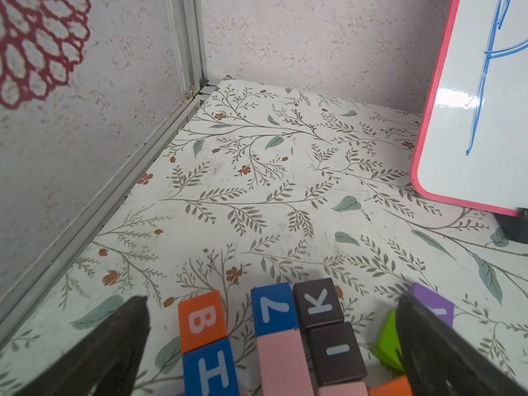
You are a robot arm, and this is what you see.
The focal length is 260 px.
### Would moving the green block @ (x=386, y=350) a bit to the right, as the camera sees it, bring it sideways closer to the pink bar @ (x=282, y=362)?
no

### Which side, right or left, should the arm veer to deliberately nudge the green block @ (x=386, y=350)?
right

